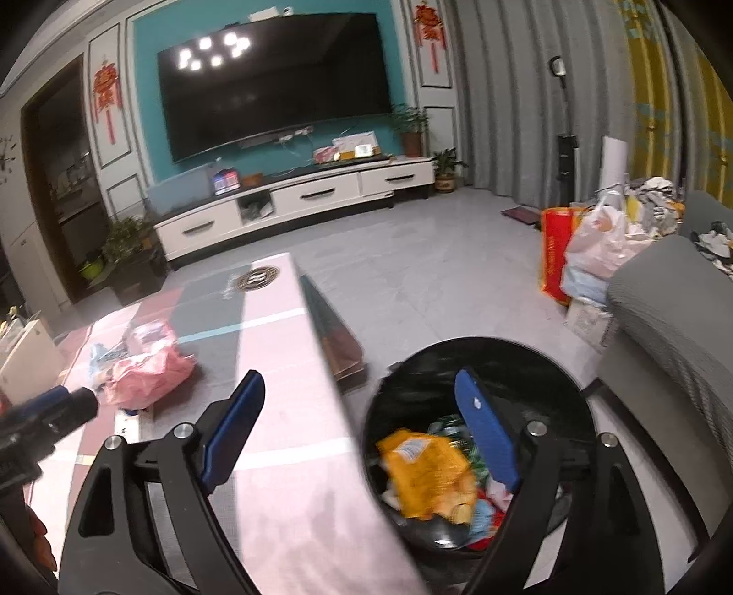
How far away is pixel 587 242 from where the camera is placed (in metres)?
0.638

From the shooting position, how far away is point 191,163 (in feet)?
5.201

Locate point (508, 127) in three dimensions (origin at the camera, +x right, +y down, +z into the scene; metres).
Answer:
(1.148, -1.354, 1.720)

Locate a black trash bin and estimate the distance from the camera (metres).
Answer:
(564, 379), 0.227 metres

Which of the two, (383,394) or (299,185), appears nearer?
(383,394)

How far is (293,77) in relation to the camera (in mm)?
1491

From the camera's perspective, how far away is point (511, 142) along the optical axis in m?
1.771

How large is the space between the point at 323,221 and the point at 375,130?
865 mm

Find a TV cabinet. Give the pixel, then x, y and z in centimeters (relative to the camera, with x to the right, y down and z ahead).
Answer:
(293, 201), at (-46.5, -63.7, 175.8)

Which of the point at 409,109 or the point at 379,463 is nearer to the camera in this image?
the point at 379,463

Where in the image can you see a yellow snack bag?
(425, 471)

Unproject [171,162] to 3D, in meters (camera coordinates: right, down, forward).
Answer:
(-1.394, -0.981, 1.516)

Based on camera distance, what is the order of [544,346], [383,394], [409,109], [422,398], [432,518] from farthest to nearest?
[409,109]
[544,346]
[422,398]
[383,394]
[432,518]

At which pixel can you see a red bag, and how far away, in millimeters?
[554,252], 883 millimeters

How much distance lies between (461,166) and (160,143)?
2547 mm

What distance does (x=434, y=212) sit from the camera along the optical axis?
187.3 centimetres

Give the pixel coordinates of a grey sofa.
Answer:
(677, 321)

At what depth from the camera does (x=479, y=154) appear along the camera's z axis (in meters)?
2.134

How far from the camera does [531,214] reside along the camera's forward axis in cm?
168.0

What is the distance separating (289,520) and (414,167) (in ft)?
7.054

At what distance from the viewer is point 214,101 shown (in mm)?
1387

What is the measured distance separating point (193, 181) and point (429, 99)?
1.961 meters
